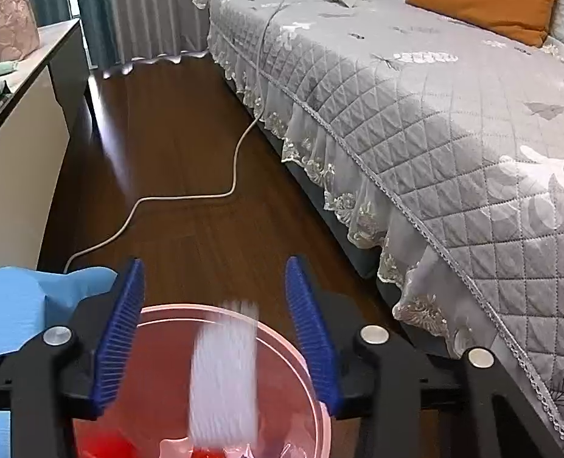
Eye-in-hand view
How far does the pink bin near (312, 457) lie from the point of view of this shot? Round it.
26 cm
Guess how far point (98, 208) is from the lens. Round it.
88 cm
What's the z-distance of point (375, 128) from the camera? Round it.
49 cm
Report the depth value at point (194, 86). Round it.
154 cm
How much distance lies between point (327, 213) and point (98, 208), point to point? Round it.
58 cm
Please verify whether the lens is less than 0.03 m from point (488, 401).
No
